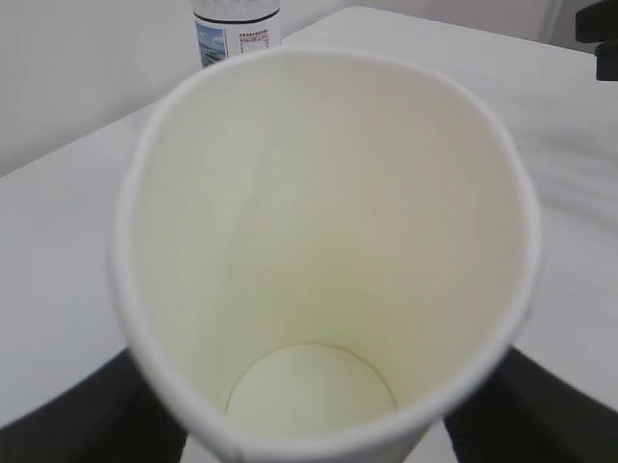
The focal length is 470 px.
range to the surface at (x=130, y=438): 7.7cm
sensor-to-surface at (x=439, y=55) distance: 62.7cm
distance camera to the surface at (x=323, y=33): 69.8cm
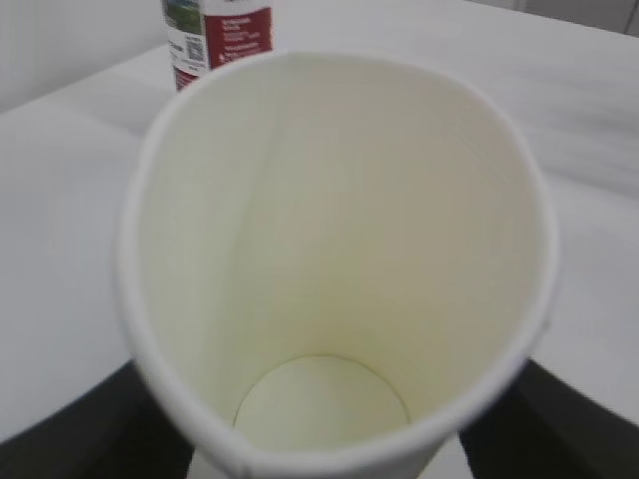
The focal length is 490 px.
range to the surface at (x=69, y=386): 20.5cm
sensor-to-surface at (x=30, y=172) distance: 32.1cm
distance camera to the surface at (x=298, y=37): 53.0cm
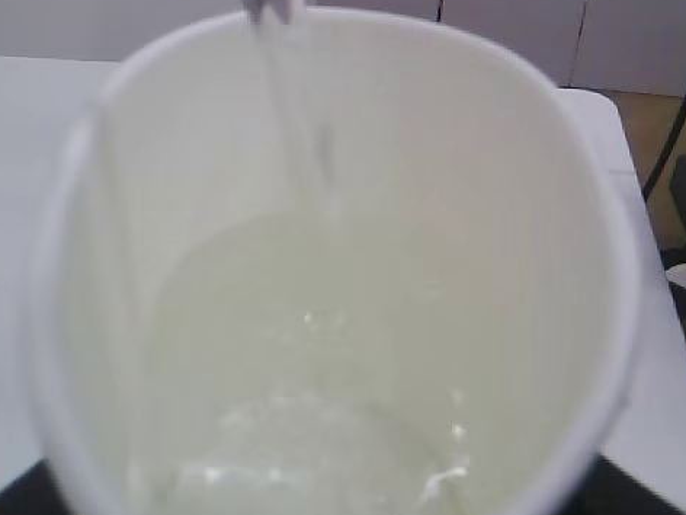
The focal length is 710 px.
range to the surface at (x=34, y=165): 50.0cm
sensor-to-surface at (x=647, y=76) distance: 223.4cm
distance camera to the surface at (x=647, y=86): 225.3cm
